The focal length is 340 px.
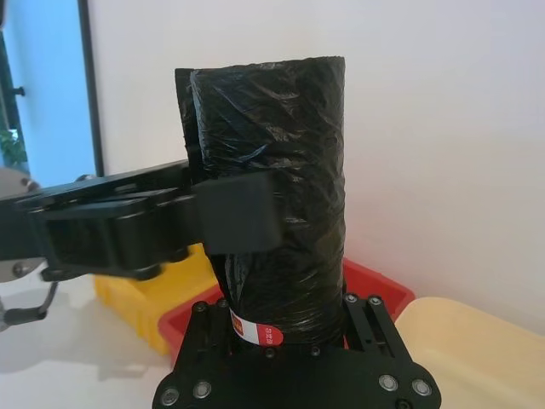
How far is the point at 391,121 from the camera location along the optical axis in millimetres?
422

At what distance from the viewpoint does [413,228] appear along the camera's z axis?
0.439m

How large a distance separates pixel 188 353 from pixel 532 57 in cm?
39.7

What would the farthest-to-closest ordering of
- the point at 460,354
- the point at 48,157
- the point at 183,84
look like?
the point at 48,157, the point at 460,354, the point at 183,84

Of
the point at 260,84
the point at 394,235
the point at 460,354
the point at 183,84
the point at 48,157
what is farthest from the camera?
the point at 48,157

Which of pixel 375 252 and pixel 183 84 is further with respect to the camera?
pixel 375 252

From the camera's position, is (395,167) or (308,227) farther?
(395,167)

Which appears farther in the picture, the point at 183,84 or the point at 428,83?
the point at 428,83

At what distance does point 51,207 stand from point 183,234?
40 mm

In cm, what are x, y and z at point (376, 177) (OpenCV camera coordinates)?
(13.9, -3.6, 45.2)

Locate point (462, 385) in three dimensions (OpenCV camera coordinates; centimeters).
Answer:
(20.7, 19.8, 36.2)

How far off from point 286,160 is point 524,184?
0.369 metres

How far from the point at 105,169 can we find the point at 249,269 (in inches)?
37.76

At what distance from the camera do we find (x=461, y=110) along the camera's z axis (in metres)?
0.371

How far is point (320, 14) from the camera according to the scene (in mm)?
443

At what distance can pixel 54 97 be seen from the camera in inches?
41.55

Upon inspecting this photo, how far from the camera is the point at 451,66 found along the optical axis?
366 mm

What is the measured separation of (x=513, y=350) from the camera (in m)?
0.350

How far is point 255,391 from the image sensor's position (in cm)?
10.0

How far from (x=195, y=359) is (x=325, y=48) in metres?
0.438

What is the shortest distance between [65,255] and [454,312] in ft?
1.316

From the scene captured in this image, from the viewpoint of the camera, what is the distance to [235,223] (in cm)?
9.1

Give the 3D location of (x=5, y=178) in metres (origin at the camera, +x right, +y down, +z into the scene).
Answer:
(-0.134, -0.013, 0.165)
